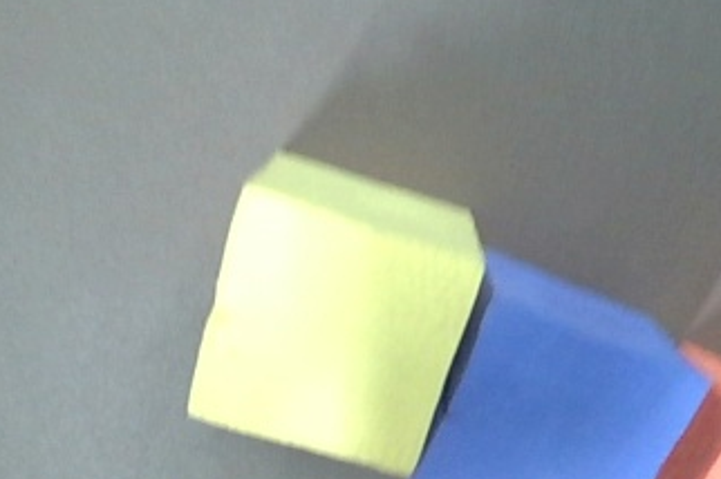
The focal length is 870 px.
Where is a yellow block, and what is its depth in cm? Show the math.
Location: (350, 283)
Edges: (218, 278), (456, 352)
Size in the image = √((456 − 218)² + (352 − 278)²) = 249 px
Actual size ≈ 5.8 cm
Depth = focal length × actual size / size in the image = 870 × 5.8 / 249 = 20.3 cm
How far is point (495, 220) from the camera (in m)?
0.260
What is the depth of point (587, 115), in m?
0.249
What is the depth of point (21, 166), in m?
0.250
